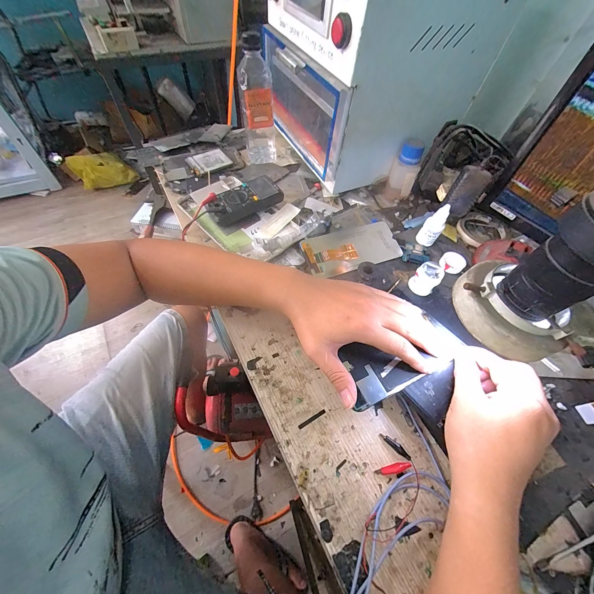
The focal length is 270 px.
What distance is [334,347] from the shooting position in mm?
296

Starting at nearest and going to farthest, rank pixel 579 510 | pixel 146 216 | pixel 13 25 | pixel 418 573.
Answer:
pixel 418 573 → pixel 579 510 → pixel 146 216 → pixel 13 25

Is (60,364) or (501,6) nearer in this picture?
(501,6)

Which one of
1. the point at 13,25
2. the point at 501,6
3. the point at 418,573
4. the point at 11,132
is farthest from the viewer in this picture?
the point at 13,25

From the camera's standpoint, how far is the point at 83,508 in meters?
0.26

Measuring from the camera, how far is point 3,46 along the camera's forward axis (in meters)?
1.57

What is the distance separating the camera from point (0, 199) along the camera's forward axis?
149.7cm

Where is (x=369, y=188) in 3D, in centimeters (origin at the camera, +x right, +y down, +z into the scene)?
(14.5, -21.6, 53.0)

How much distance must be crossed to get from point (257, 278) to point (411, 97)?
0.38m

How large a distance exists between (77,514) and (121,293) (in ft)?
0.74

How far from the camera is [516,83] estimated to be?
0.49 meters

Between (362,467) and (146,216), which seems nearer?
(362,467)

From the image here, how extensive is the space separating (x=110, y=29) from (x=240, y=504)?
161.4cm

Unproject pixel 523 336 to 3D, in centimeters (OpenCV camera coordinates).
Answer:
(18.0, 3.1, 21.2)

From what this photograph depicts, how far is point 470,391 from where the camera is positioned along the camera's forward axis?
265 mm

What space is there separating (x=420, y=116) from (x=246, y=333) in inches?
18.11

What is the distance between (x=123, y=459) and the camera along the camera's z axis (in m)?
0.45

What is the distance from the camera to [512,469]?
211mm

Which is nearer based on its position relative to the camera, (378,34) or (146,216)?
(378,34)

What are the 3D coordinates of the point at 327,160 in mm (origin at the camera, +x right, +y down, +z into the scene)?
(52, -228, 444)

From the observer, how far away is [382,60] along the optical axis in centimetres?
34.7

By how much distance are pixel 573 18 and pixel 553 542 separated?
726mm

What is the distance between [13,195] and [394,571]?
89.54 inches
